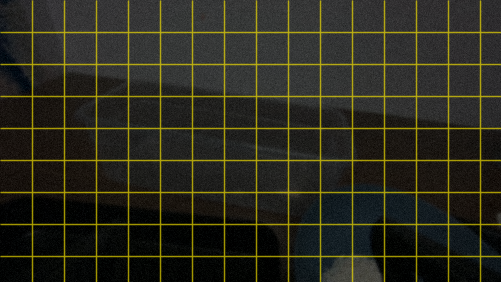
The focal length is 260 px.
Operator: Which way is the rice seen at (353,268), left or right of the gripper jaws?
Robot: right
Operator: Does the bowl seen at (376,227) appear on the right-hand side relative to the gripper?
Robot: Yes.
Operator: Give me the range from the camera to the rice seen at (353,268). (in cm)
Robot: 23.8
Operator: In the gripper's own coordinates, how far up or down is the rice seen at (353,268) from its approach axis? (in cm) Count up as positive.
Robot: -14.1
